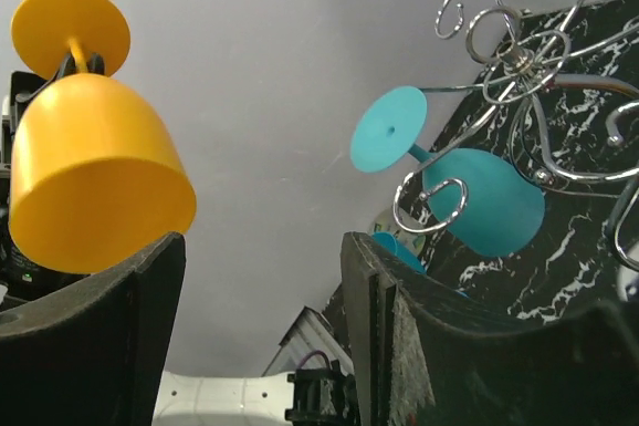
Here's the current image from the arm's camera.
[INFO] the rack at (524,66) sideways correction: right by 6 inches
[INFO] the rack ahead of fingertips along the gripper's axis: 6 inches
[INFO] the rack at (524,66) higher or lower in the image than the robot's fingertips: higher
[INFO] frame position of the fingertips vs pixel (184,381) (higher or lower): higher
